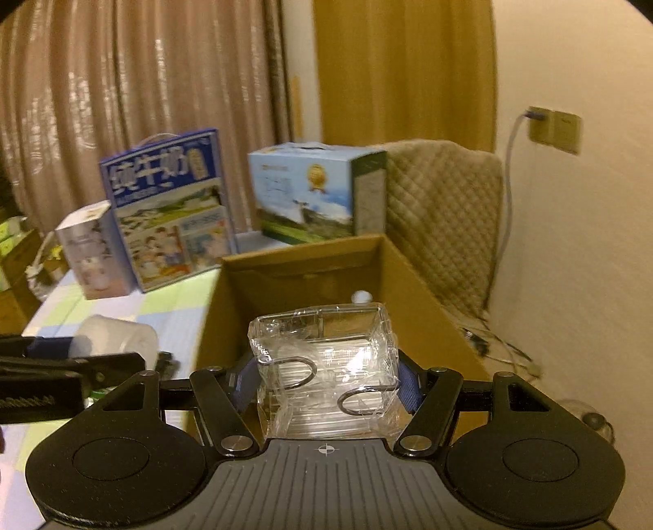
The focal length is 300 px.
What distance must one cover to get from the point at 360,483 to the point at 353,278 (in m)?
0.37

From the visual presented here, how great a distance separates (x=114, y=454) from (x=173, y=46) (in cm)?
166.6

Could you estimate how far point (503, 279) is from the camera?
812 millimetres

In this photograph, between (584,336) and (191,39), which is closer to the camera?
(584,336)

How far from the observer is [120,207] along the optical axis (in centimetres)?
44.5

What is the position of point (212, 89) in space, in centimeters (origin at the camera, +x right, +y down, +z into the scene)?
(-53.6, -91.4, 116.4)

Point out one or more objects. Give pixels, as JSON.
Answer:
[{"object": "taped clear packet", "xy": [325, 367]}]

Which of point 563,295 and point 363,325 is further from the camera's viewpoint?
point 563,295

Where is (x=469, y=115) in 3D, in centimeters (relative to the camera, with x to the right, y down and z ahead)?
(38.3, -44.5, 66.5)

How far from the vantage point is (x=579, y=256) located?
0.52m

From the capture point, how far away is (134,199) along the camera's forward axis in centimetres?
45.2

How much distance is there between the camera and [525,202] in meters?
0.66

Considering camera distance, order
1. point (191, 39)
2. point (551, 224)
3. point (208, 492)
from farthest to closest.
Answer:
1. point (191, 39)
2. point (551, 224)
3. point (208, 492)

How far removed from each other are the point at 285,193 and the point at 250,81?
0.97m

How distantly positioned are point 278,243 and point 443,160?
452 millimetres

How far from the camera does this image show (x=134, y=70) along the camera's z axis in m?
1.00

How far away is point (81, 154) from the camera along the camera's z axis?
113.2 centimetres

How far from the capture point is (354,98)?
60.9 centimetres
